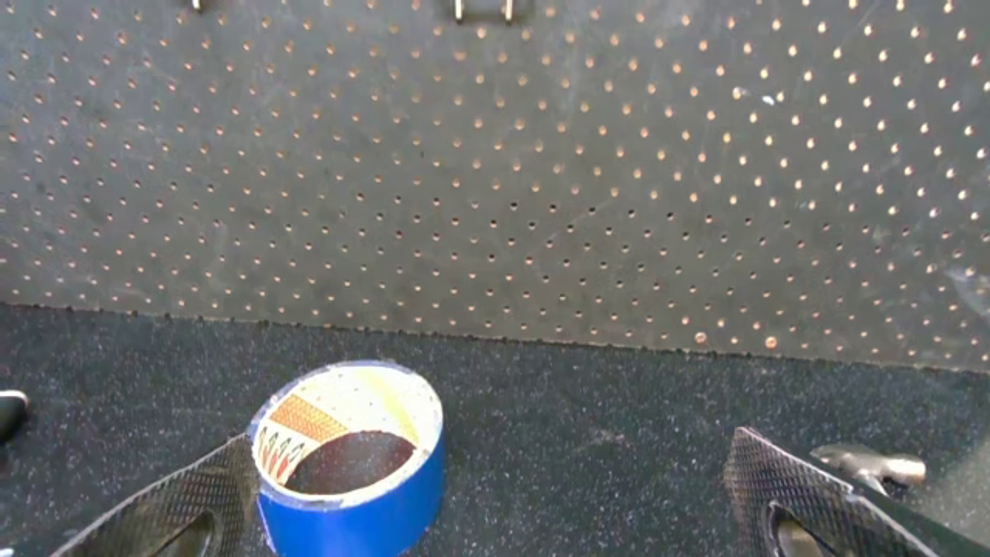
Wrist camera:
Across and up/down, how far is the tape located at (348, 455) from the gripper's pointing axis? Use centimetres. You'd move 8.2 centimetres left and 14.3 centimetres down.
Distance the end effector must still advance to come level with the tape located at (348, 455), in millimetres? 127 millimetres in the pointing direction.
